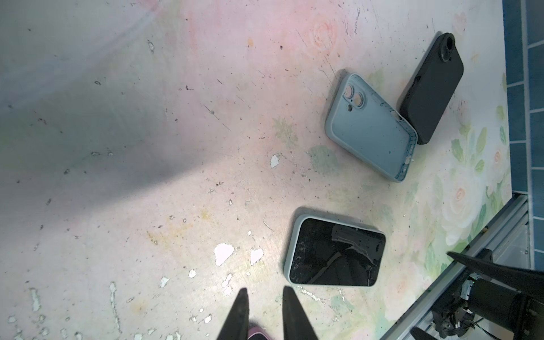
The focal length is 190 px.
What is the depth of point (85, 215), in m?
0.143
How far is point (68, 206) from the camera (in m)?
0.139
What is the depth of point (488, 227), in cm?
41.2
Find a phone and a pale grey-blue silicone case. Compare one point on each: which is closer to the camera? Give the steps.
Phone: pixel (429, 93), depth ≈ 27.4 cm
Pale grey-blue silicone case: pixel (369, 130), depth ≈ 24.5 cm
Compare the depths: 24.5 < 27.4
Closer to the camera: pale grey-blue silicone case
